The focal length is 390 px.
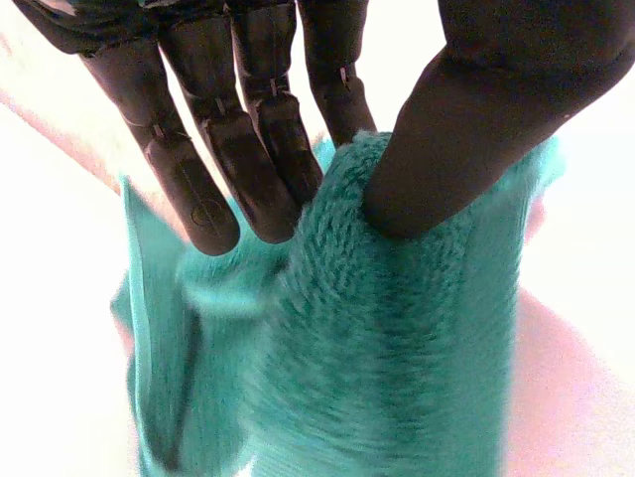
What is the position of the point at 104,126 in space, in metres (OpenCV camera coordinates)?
(-0.246, -0.132, 0.444)

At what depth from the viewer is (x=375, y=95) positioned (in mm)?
452

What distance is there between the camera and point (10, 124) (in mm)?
387

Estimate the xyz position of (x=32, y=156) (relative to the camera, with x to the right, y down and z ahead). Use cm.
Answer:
(-27.5, -8.2, 37.1)

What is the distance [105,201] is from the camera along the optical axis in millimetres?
422

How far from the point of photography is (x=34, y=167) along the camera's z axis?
362 mm

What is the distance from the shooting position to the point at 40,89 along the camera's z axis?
0.417 metres

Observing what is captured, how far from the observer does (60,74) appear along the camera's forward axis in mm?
417

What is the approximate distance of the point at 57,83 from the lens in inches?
16.52

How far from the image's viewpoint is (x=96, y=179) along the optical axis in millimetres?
451

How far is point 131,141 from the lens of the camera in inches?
18.01

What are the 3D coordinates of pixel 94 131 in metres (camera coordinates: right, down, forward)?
(-0.257, -0.126, 0.443)
